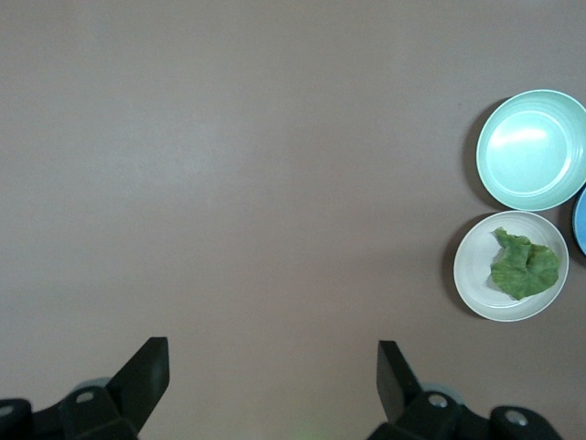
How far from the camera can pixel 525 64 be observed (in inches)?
23.10

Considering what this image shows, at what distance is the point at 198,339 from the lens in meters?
0.658

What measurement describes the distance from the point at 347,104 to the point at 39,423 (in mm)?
583

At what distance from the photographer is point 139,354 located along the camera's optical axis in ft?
0.439

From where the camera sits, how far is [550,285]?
620 millimetres

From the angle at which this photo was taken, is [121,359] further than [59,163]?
Yes

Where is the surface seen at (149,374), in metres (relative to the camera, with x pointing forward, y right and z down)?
(0.133, -0.055, 0.057)

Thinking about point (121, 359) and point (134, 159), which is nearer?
point (134, 159)

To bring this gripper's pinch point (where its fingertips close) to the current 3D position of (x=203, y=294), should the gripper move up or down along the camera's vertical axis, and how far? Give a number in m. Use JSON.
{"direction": "down", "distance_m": 0.067}

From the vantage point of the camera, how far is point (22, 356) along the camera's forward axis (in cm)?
66.6

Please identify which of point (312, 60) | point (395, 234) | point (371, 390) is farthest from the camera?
point (371, 390)

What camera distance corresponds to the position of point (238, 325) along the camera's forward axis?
0.654m

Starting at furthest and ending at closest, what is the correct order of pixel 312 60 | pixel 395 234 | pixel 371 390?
pixel 371 390 → pixel 395 234 → pixel 312 60

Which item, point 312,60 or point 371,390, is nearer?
point 312,60

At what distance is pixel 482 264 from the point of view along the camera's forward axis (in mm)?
628

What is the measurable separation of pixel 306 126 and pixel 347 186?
12.5 cm

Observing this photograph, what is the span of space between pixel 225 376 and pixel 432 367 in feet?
1.277

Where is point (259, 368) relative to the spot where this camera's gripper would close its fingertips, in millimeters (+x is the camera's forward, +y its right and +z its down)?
(500, -58, 210)

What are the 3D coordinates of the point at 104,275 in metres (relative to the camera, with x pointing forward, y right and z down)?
(0.643, -0.349, 0.094)

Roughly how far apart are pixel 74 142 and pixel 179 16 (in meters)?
0.280

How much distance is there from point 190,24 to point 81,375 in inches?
26.31

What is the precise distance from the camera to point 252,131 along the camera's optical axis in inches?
23.88

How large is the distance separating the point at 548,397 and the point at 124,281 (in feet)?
2.695

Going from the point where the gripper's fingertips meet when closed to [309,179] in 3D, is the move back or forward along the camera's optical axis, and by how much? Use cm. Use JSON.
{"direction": "forward", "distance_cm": 45.2}

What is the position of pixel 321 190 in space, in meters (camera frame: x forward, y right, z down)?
(0.619, 0.045, -0.059)

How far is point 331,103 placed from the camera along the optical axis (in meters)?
0.599

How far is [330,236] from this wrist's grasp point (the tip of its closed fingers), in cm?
47.2
